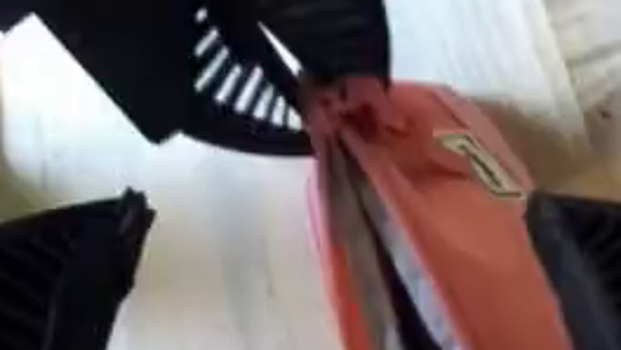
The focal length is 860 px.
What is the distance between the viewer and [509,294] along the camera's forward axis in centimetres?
23.9

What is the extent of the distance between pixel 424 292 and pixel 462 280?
0.012 m

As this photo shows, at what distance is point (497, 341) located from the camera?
22.7 cm

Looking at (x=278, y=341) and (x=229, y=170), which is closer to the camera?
(x=278, y=341)

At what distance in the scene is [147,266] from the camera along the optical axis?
1.282 feet

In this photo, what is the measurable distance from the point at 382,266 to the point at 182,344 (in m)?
0.154

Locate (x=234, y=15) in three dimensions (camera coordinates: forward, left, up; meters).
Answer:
(0.241, 0.021, 0.045)

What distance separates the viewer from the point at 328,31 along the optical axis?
24.2 centimetres

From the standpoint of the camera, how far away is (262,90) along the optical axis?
0.263 meters

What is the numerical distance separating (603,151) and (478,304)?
0.110 meters

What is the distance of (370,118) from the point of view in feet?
0.840

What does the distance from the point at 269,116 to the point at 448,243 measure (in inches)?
2.65

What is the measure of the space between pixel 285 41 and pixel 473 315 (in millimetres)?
92

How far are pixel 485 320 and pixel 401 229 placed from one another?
3.4 centimetres

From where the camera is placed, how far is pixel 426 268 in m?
0.232

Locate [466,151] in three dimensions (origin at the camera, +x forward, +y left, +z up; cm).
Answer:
(27.9, -5.1, 0.8)

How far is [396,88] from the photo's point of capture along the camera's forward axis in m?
0.299

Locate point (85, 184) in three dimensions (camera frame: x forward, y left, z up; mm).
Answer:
(418, 108, -4)

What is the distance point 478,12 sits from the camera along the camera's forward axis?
0.349m
